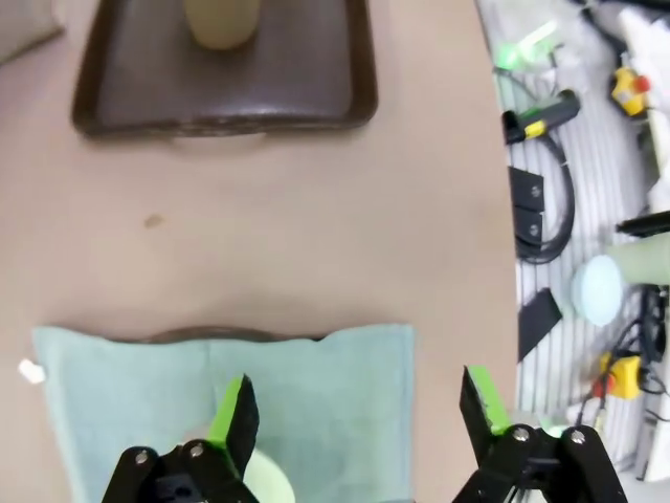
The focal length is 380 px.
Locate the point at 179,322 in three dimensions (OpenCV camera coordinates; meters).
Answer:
(-0.134, 0.055, 0.307)

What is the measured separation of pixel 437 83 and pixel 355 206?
0.171 metres

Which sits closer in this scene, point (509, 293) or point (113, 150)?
point (113, 150)

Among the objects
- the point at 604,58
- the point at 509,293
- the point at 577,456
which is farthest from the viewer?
the point at 604,58

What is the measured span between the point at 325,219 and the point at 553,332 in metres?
0.452

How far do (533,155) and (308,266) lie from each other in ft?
1.503

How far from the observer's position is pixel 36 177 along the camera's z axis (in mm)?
284

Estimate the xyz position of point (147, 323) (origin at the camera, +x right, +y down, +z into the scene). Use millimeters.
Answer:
(-164, 57, 301)

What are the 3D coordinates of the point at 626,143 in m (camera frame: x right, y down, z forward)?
(0.634, -0.250, 0.628)

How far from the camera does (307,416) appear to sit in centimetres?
31.3

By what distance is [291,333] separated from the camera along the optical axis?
326mm

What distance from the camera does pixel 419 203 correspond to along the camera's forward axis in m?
0.358

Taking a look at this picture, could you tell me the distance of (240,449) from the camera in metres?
0.109

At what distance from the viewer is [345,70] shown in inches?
13.79

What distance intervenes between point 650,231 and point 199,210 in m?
0.624

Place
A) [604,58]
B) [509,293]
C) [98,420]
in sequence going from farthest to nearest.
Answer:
1. [604,58]
2. [509,293]
3. [98,420]

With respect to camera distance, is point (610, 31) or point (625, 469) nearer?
point (625, 469)

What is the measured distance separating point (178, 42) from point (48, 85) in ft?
0.496

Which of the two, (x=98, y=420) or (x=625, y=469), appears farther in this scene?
(x=625, y=469)

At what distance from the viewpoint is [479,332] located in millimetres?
362

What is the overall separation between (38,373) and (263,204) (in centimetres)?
27.2

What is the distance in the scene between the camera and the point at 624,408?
57.9 cm

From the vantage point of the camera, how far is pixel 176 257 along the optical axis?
310 mm
